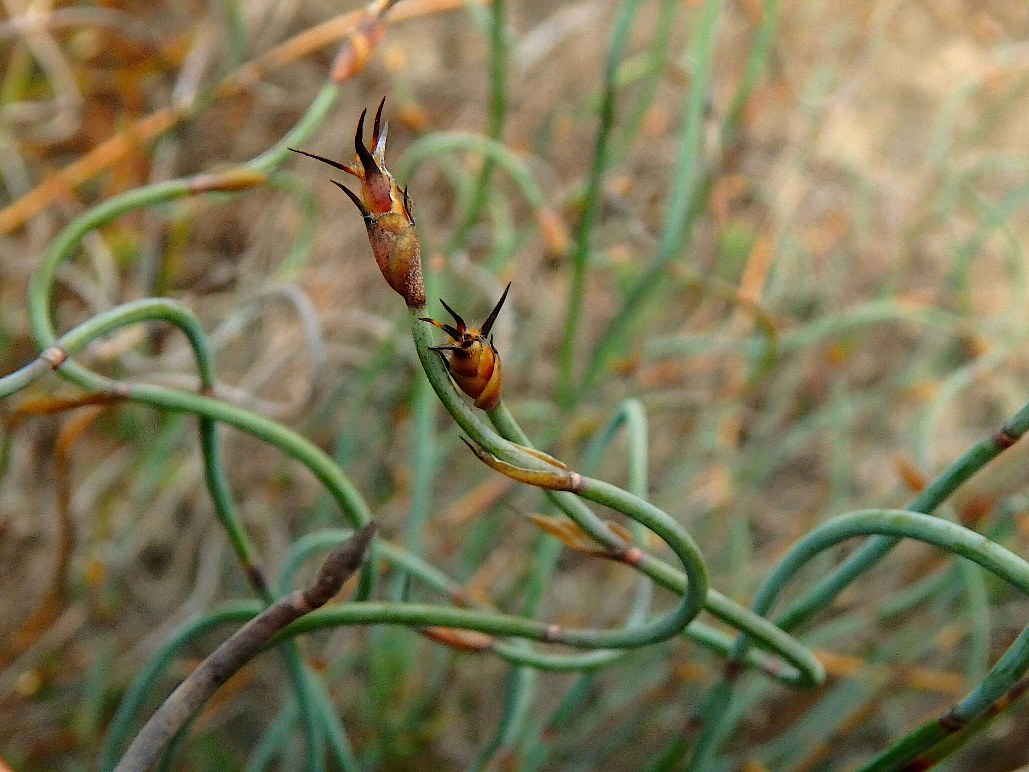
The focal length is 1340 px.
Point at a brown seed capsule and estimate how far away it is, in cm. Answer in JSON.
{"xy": [384, 212], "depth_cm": 10.0}
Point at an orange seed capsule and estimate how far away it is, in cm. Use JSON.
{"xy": [473, 356], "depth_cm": 10.3}
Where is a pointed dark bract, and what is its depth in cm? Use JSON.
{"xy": [363, 149], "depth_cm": 9.9}
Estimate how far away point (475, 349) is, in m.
0.103
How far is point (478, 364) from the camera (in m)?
0.104
